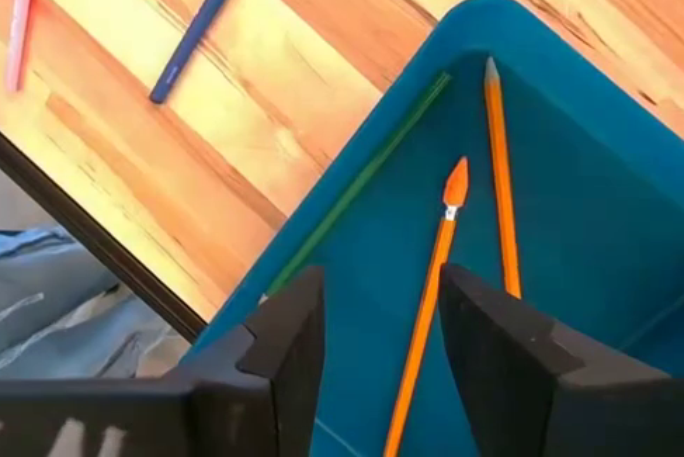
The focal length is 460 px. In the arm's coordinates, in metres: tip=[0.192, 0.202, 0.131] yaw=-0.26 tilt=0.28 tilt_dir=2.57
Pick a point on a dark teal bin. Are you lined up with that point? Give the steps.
Dark teal bin: at (652, 245)
Going straight down, the gripper lands at: (435, 171)
Gap right in the picture ≈ 0.107 m
Gap up in the picture ≈ -0.030 m
Picture right, in the arm's axes = (cos(yaw), sin(yaw)) = (cos(-0.26), sin(-0.26)) = (0.966, -0.257)
Picture up, in the arm's axes = (-sin(yaw), cos(yaw)) = (0.257, 0.966)
Move = gap right × picture right + gap up × picture up = 0.107 × (0.966, -0.257) + (-0.030) × (0.257, 0.966) = (0.096, -0.056) m
New position = tip + move = (0.192, 0.202) + (0.096, -0.056) = (0.288, 0.146) m
Length of the move = √(0.096² + (-0.056)²) = 0.111 m
Lined up (within 0.02 m)? 0.111 ≥ 0.02, so no
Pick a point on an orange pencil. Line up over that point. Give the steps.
Orange pencil: at (458, 180)
Going straight down, the gripper lands at: (435, 171)
Gap right in the picture ≈ 0.012 m
Gap up in the picture ≈ -0.003 m
Picture right, in the arm's axes = (cos(yaw), sin(yaw)) = (cos(-0.26), sin(-0.26)) = (0.966, -0.257)
Picture up, in the arm's axes = (-sin(yaw), cos(yaw)) = (0.257, 0.966)
Move = gap right × picture right + gap up × picture up = 0.012 × (0.966, -0.257) + (-0.003) × (0.257, 0.966) = (0.011, -0.006) m
New position = tip + move = (0.192, 0.202) + (0.011, -0.006) = (0.203, 0.196) m
Length of the move = √(0.011² + (-0.006)²) = 0.013 m
Lined up to begin with (within 0.02 m)? 0.013 < 0.02, so yes
